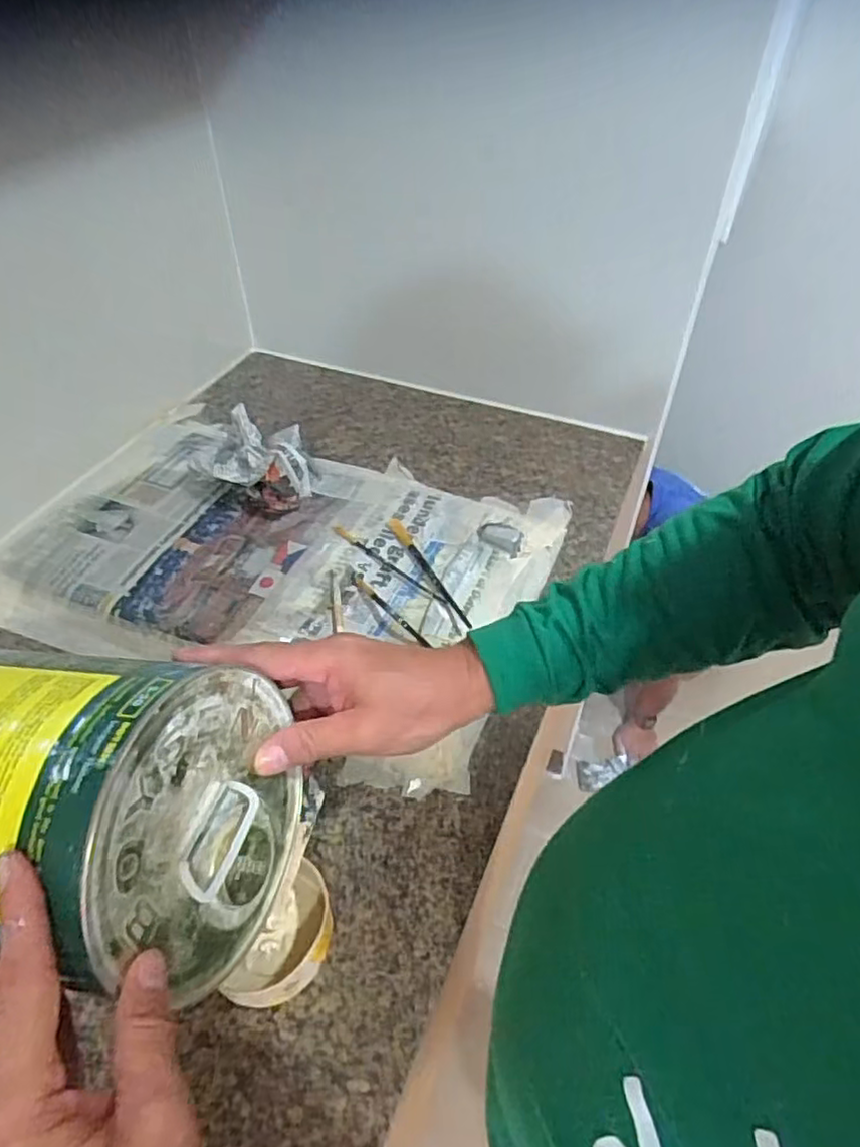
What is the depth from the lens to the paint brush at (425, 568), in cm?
63.1
